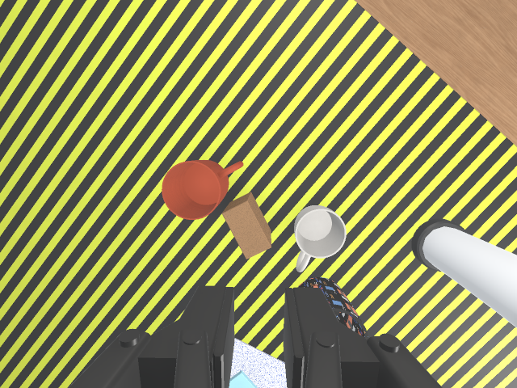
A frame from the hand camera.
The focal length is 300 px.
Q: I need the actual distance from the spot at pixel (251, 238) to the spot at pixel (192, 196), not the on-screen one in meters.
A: 0.154
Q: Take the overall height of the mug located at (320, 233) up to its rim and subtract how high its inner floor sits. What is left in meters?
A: 0.065
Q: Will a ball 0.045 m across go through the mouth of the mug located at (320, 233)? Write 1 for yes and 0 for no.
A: 1
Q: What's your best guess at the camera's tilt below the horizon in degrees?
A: 82
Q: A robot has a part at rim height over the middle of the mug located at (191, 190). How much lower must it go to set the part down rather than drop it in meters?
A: 0.102
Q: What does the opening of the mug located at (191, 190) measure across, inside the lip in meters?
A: 0.081
